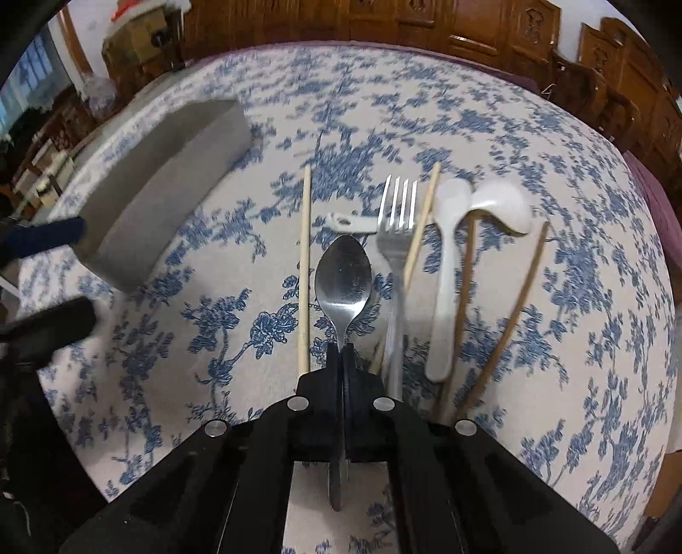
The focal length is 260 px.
Of the point at (450, 242) and the metal spoon at pixel (343, 279), which has the smaller depth? metal spoon at pixel (343, 279)
How much is the distance from the point at (450, 242) to the metal spoon at pixel (343, 279) (inches)? 2.9
Is the point at (166, 229) or the point at (507, 415) the nearer one? point at (507, 415)
